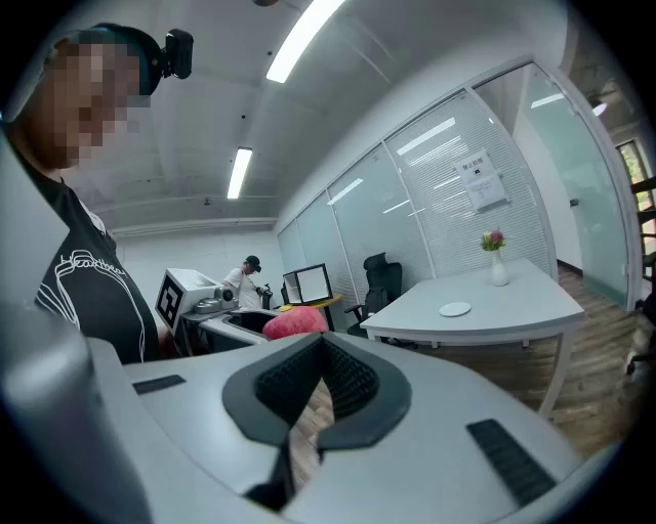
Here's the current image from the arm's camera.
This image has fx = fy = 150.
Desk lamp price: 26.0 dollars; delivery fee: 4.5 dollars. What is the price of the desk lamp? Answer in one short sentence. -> The desk lamp costs 26.0 dollars.
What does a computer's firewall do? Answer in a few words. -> Blocks unwanted network traffic
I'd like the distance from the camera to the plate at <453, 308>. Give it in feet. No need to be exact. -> 2 feet
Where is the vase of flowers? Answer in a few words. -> On the white table
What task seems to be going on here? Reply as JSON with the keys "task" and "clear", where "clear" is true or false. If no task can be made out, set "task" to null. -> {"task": null, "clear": false}
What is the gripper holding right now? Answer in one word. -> Nothing
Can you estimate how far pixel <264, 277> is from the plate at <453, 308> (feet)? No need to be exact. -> 13 feet
